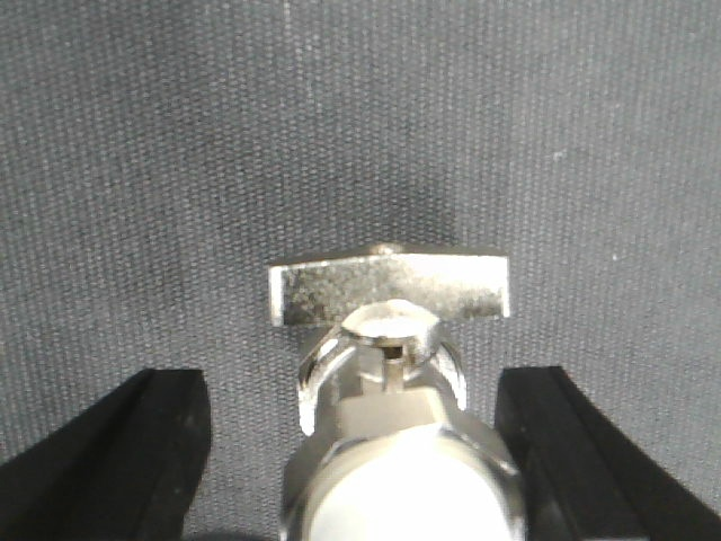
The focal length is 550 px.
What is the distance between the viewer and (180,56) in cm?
13.9

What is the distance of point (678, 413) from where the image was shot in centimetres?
17.6

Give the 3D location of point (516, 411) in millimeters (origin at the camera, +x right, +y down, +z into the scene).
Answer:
(27, 27, 90)

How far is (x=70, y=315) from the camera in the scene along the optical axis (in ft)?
0.516

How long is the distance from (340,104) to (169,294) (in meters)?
0.071

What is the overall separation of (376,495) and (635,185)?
0.117 metres

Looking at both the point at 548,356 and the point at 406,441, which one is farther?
the point at 548,356

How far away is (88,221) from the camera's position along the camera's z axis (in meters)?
0.150

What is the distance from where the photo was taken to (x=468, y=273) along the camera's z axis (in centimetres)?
10.8

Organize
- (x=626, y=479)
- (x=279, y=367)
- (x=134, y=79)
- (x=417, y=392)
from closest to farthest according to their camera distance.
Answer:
(x=626, y=479) → (x=417, y=392) → (x=134, y=79) → (x=279, y=367)

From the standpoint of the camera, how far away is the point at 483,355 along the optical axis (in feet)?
0.547

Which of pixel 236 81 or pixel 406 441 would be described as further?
pixel 236 81

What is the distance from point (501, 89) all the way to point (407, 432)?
0.097 metres

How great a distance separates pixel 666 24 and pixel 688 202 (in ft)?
0.159

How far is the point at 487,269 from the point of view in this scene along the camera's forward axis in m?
0.108

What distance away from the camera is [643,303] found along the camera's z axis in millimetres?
165

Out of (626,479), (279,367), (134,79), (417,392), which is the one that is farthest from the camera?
(279,367)

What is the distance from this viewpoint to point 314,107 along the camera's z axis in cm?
14.4

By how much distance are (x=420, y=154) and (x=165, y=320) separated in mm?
86

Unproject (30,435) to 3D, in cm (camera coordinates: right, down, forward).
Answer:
(-9.4, 5.6, 16.7)

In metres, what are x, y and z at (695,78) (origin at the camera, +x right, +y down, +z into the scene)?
(0.092, -0.044, 0.147)

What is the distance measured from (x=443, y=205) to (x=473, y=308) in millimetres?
50

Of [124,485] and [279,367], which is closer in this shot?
[124,485]
